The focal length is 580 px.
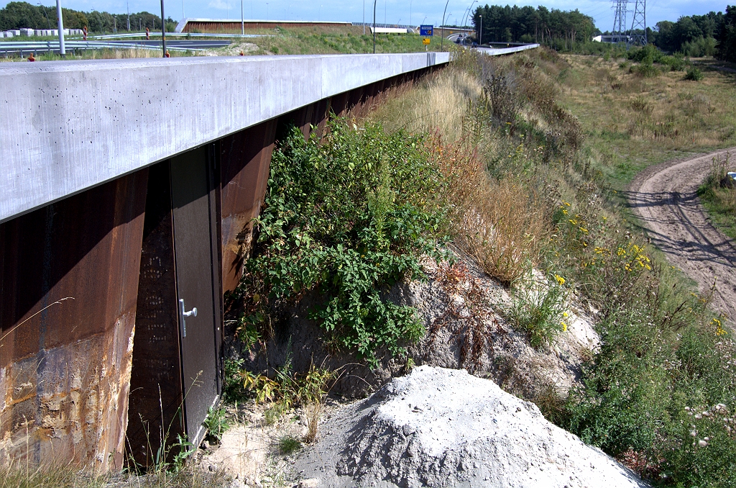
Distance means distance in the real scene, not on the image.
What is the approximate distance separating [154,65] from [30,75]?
38.7 inches

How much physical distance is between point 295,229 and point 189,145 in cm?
192

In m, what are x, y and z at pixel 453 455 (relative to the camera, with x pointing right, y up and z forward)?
(0.51, -1.26, 3.45)

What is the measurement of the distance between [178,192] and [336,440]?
6.46ft

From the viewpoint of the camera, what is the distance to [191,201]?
389 centimetres

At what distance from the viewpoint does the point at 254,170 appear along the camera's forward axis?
5.17m

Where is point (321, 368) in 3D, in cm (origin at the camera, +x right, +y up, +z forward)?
(-39, -103, 485)

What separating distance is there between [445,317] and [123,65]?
3.32 meters

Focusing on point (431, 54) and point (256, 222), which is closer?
point (256, 222)

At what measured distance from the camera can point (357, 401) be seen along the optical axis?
4.75 m

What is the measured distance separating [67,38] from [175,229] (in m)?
19.1

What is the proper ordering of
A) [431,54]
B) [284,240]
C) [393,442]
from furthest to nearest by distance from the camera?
[431,54], [284,240], [393,442]

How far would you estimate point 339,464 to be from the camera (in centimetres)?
371

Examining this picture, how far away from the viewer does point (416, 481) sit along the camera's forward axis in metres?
3.42

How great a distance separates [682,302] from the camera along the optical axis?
7.58m

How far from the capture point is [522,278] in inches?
222

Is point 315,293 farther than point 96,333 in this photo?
Yes

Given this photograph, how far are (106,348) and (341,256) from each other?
209cm

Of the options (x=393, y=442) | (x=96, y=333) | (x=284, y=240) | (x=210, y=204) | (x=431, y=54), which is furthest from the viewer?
(x=431, y=54)

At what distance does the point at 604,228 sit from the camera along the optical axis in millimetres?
8875

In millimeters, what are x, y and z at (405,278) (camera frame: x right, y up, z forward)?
(328, -303, 5055)

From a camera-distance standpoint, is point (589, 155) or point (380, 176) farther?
point (589, 155)

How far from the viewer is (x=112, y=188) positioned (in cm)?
292
